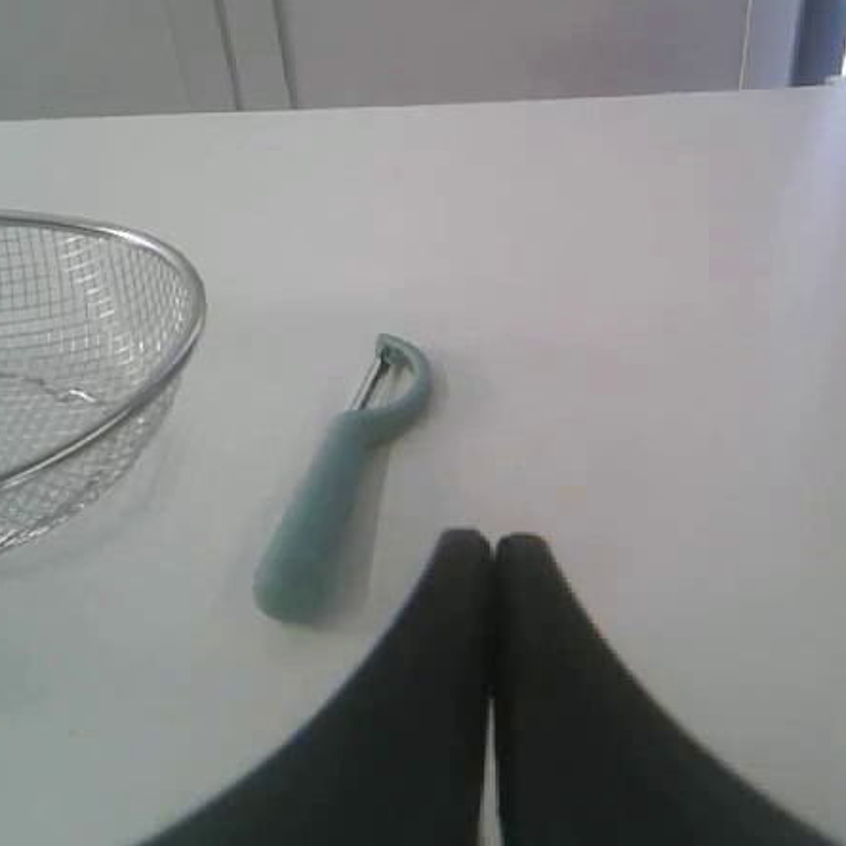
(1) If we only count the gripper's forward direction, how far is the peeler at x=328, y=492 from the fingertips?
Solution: 21.3 centimeters
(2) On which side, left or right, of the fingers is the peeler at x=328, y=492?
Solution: left
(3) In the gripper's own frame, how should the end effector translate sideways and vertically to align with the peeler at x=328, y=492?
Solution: left by 6.1 centimeters, down by 9.8 centimeters
